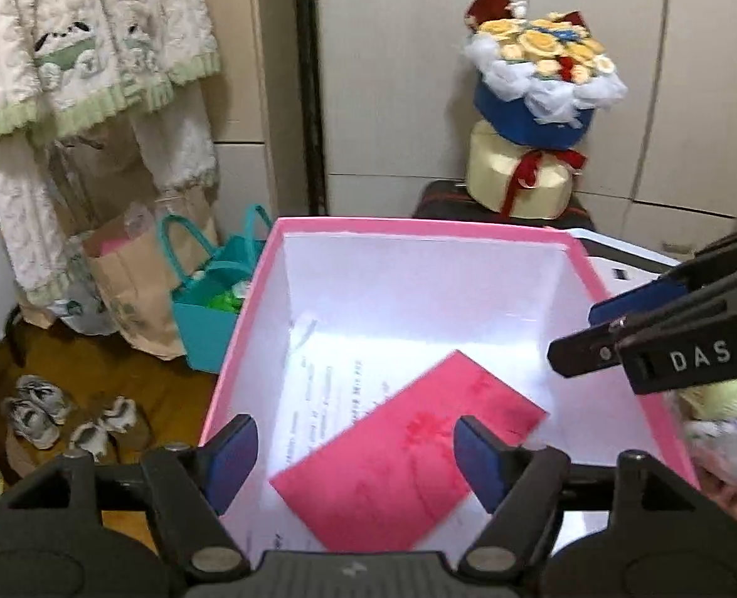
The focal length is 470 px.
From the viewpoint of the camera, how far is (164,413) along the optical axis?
111.7 centimetres

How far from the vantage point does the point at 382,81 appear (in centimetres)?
87.7

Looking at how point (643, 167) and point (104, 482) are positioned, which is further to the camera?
point (643, 167)

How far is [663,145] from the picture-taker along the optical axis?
0.864m

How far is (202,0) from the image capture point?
800 millimetres

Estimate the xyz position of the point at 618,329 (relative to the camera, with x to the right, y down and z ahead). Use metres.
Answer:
(0.089, 0.010, 0.150)

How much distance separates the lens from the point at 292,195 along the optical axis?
1265 millimetres

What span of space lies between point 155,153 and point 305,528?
101.5cm

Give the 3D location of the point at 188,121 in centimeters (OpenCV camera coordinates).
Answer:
(-42.3, -42.5, 100.0)

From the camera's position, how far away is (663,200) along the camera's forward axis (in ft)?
3.100

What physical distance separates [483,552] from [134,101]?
0.920m

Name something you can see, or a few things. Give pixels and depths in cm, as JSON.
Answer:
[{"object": "flower bouquet box", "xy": [534, 91], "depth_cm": 59.5}, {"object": "pink box", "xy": [244, 330], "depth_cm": 23.3}, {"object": "pink card", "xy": [409, 455], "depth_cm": 28.8}]

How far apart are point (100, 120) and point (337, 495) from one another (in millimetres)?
744

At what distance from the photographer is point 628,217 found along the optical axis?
99.0 cm

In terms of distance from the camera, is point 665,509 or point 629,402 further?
point 629,402

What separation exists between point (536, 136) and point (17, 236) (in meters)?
0.904

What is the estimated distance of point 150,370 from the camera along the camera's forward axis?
1.229 metres

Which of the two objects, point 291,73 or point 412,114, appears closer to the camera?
point 412,114
